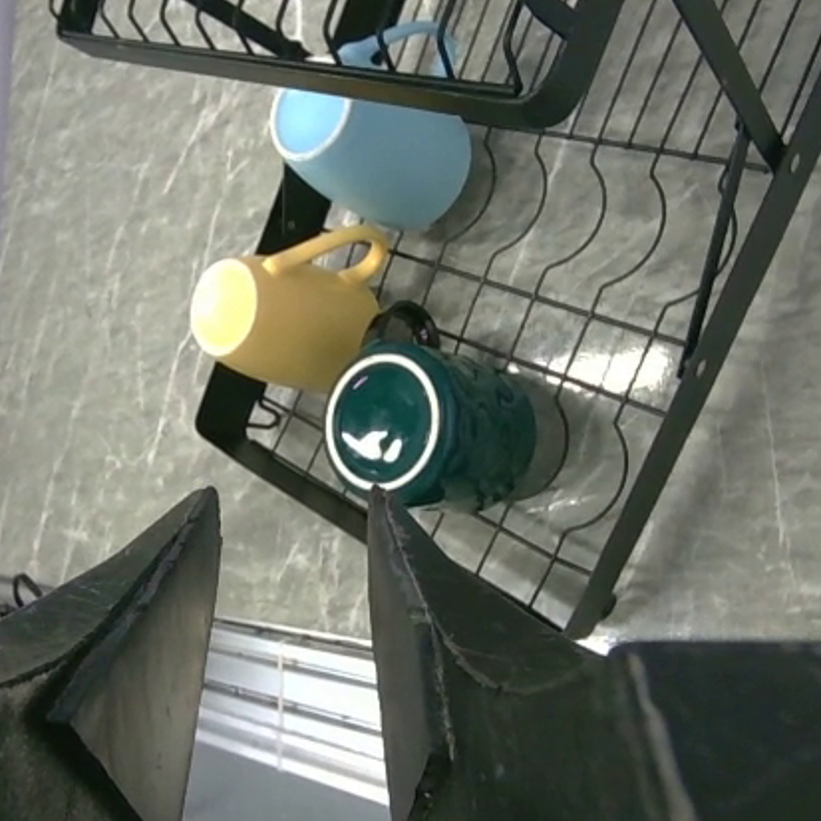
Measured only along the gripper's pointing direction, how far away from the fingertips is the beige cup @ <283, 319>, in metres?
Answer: 0.245 m
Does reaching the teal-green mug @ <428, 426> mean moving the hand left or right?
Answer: right
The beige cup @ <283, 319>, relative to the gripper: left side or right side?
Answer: left
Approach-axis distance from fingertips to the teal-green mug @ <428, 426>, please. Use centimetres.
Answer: 15.3 cm
